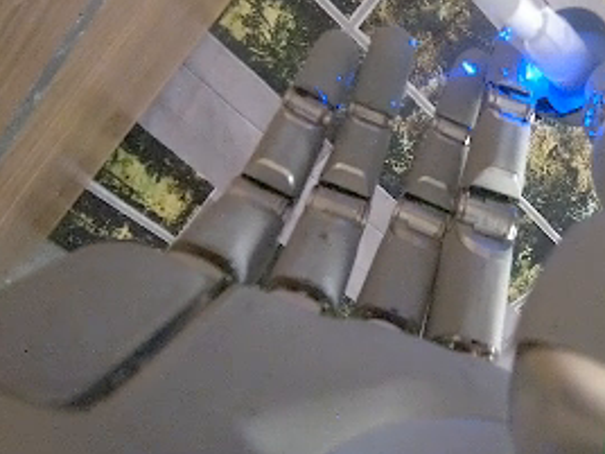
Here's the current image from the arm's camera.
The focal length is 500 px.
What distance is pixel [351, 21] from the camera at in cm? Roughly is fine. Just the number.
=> 55
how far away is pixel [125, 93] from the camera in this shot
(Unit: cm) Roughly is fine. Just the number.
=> 54
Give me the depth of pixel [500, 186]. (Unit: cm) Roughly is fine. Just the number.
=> 12
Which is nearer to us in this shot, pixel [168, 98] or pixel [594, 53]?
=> pixel [594, 53]
